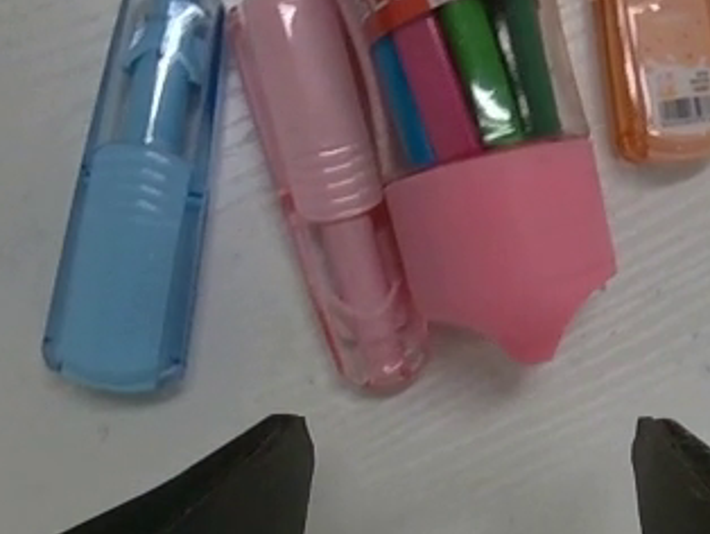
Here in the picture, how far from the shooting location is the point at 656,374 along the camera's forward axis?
0.647 feet

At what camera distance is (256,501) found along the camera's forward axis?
12.1cm

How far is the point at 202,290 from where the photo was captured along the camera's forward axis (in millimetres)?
196

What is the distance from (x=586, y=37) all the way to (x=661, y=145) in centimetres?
3.2

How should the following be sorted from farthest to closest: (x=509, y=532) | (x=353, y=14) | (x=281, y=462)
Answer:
(x=509, y=532) > (x=353, y=14) > (x=281, y=462)

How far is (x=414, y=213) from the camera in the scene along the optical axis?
16.8 centimetres

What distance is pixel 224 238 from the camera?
19.7 cm

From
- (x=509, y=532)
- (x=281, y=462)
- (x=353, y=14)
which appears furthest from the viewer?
(x=509, y=532)

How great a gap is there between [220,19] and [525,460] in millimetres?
114

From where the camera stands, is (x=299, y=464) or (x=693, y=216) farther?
(x=693, y=216)

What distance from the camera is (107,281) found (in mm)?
182

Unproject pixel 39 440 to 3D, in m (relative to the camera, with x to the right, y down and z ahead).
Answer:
(-0.065, 0.036, 0.194)

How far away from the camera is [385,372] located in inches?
7.41

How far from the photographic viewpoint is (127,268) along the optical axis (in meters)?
0.183

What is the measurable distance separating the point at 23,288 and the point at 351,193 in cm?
7.1

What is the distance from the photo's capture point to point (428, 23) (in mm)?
161

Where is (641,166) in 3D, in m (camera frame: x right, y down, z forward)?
(0.066, -0.023, 0.199)

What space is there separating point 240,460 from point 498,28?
0.291ft

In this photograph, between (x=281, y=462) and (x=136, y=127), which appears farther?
(x=136, y=127)

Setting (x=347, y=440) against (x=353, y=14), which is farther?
(x=347, y=440)

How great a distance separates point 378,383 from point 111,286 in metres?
0.057

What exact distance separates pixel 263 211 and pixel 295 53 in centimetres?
3.4

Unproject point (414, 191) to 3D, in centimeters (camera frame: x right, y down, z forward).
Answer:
(1.1, -1.4, 16.6)
